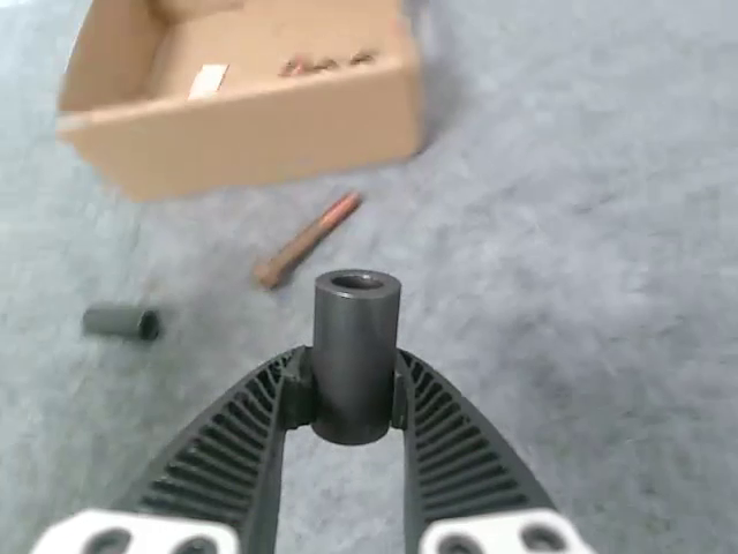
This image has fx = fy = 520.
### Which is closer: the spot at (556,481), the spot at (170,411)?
spot at (556,481)

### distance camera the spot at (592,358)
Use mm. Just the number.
238

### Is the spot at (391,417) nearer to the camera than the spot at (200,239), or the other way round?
spot at (391,417)

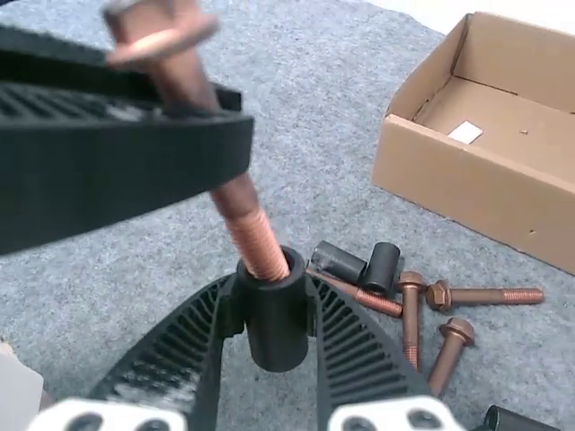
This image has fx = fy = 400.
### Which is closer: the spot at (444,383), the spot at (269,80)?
spot at (444,383)

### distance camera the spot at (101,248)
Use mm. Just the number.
289

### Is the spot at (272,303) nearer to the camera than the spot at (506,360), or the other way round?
spot at (272,303)

